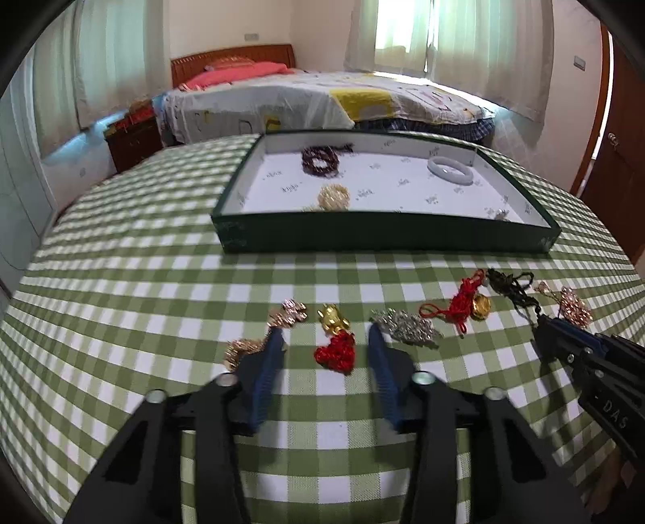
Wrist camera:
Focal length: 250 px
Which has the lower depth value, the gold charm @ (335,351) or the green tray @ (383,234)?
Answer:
the gold charm
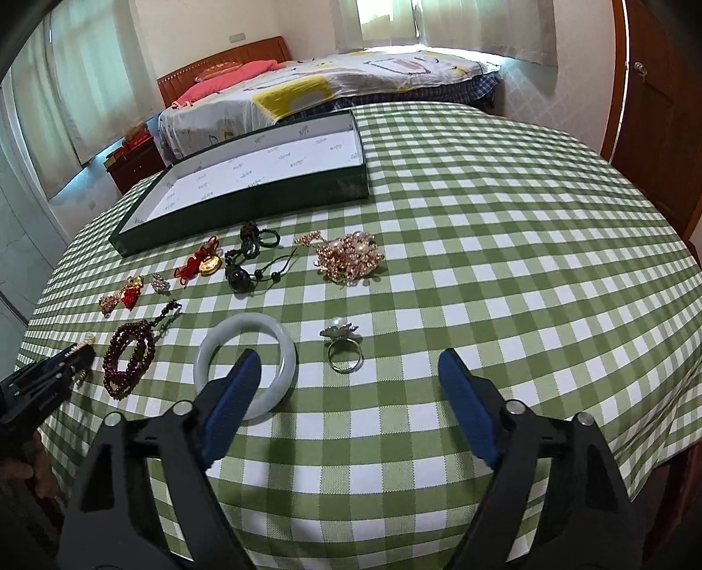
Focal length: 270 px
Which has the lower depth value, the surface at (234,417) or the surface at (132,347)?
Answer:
the surface at (234,417)
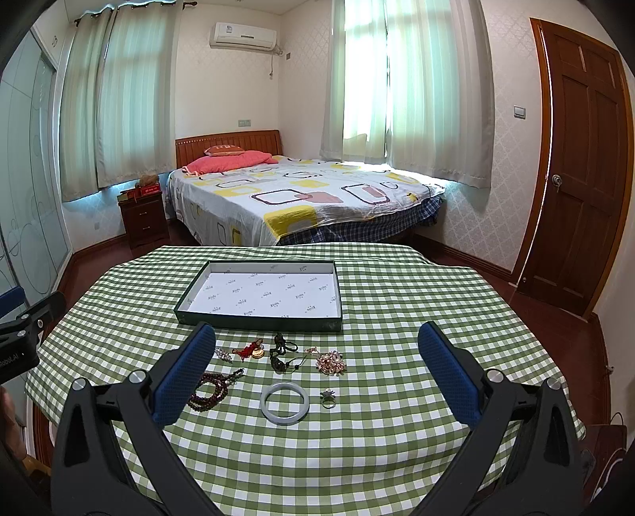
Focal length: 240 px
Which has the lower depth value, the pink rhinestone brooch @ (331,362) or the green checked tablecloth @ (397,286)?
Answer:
the pink rhinestone brooch
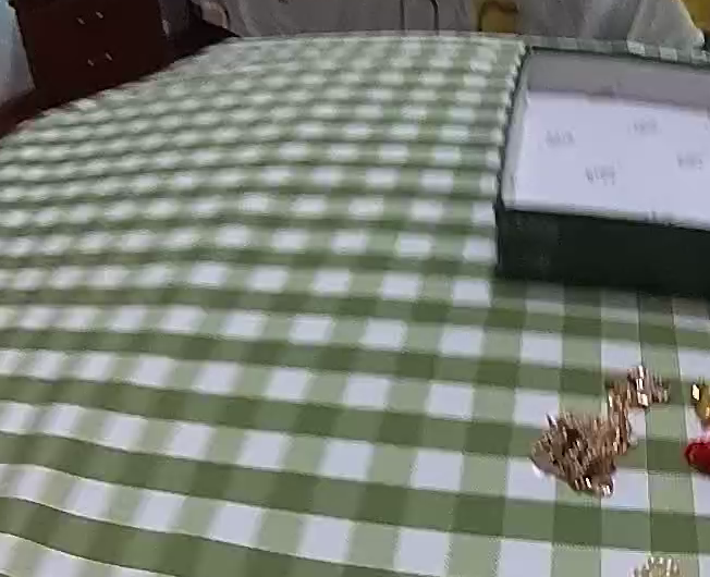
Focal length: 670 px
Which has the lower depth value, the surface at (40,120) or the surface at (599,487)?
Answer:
the surface at (599,487)
